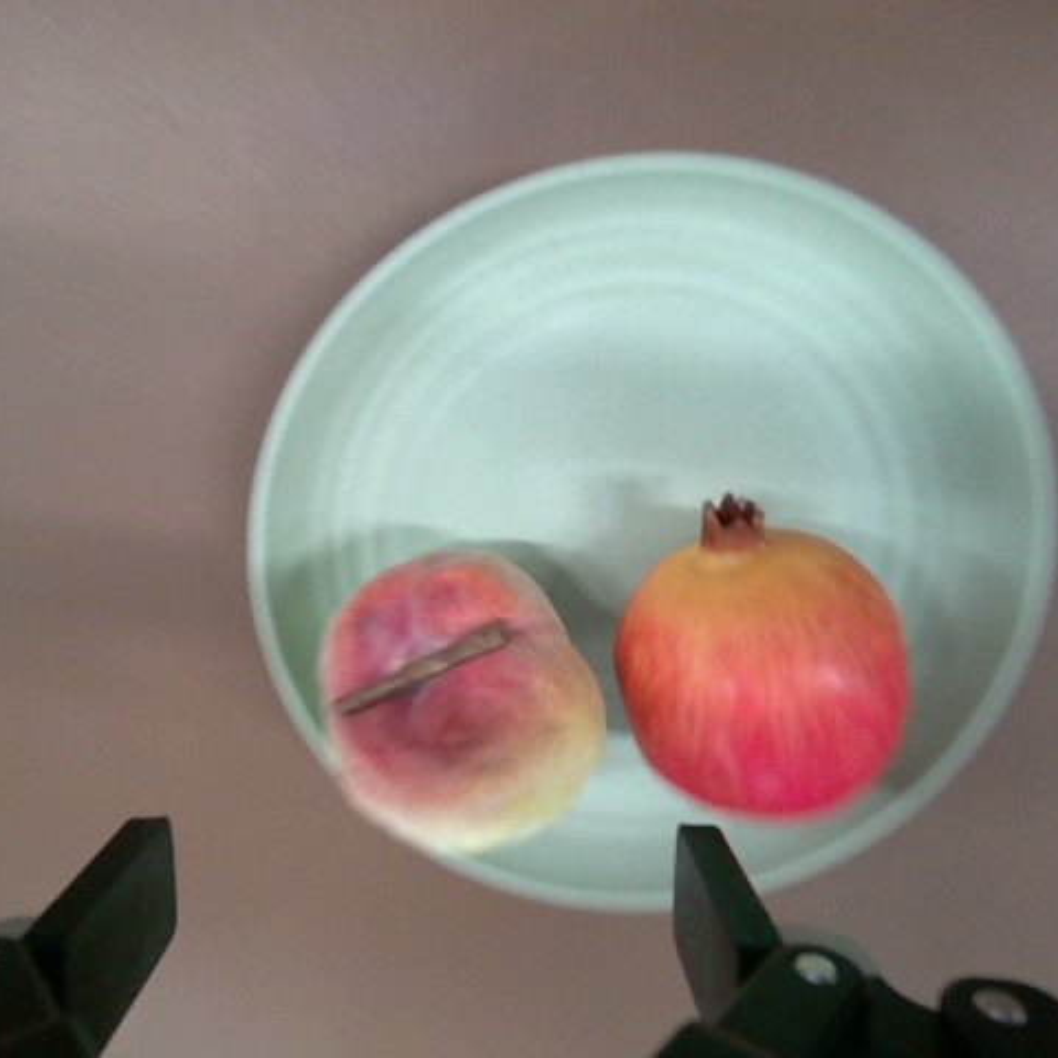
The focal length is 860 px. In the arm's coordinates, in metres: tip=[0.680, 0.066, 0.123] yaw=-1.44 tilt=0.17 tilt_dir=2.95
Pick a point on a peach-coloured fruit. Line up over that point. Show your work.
Peach-coloured fruit: at (463, 697)
Spot straight below the gripper: (452, 721)
Offset right in the picture ≈ 0.003 m
Offset up in the picture ≈ 0.005 m
Picture right, in the arm's axes = (cos(yaw), sin(yaw)) = (cos(-1.44), sin(-1.44)) = (0.130, -0.991)
Picture up, in the arm's axes = (-sin(yaw), cos(yaw)) = (0.991, 0.130)
Move = offset right × picture right + offset up × picture up = 0.003 × (0.130, -0.991) + 0.005 × (0.991, 0.130) = (0.005, -0.002) m
New position = tip + move = (0.680, 0.066) + (0.005, -0.002) = (0.685, 0.064) m
Length of the move = √(0.005² + (-0.002)²) = 0.005 m
Lined up already (within 0.02 m)? 0.005 < 0.02, so yes
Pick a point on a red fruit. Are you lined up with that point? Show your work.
Red fruit: at (763, 673)
Spot straight below the gripper: (452, 721)
Offset right in the picture ≈ 0.077 m
Offset up in the picture ≈ 0.010 m
Picture right, in the arm's axes = (cos(yaw), sin(yaw)) = (cos(-1.44), sin(-1.44)) = (0.130, -0.991)
Picture up, in the arm's axes = (-sin(yaw), cos(yaw)) = (0.991, 0.130)
Move = offset right × picture right + offset up × picture up = 0.077 × (0.130, -0.991) + 0.010 × (0.991, 0.130) = (0.020, -0.075) m
New position = tip + move = (0.680, 0.066) + (0.020, -0.075) = (0.700, -0.009) m
Length of the move = √(0.020² + (-0.075)²) = 0.078 m
Lined up (within 0.02 m)? 0.078 ≥ 0.02, so no
